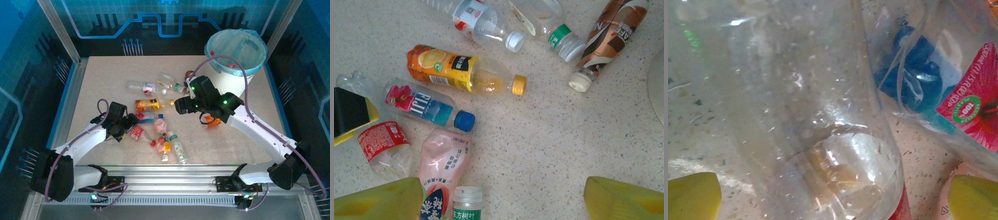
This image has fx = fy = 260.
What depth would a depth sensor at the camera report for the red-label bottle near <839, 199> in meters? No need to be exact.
0.09
